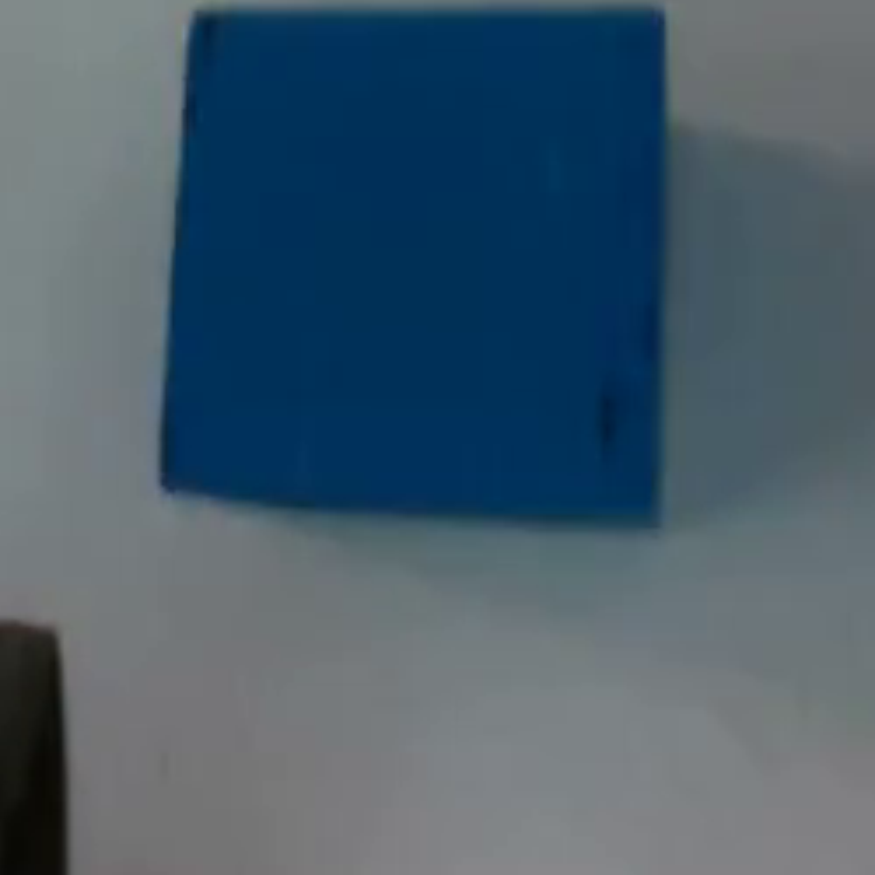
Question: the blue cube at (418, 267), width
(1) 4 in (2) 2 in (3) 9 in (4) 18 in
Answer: (2)

